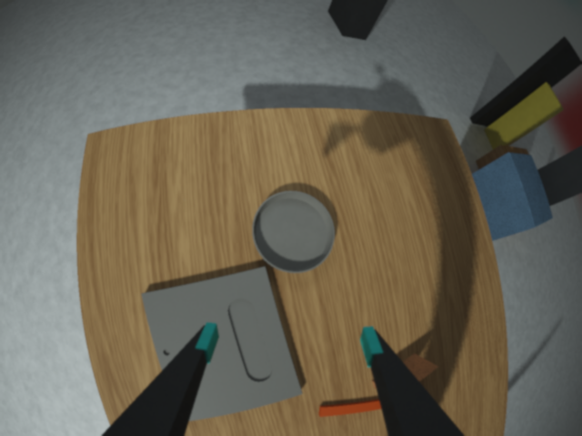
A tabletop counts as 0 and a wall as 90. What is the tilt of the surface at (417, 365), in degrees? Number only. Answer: 75
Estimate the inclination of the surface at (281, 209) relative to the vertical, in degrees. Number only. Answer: 90
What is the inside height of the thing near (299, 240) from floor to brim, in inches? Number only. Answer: 0.6
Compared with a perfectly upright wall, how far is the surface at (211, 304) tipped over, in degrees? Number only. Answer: 90
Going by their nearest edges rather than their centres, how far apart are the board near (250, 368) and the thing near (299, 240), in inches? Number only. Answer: 0.2
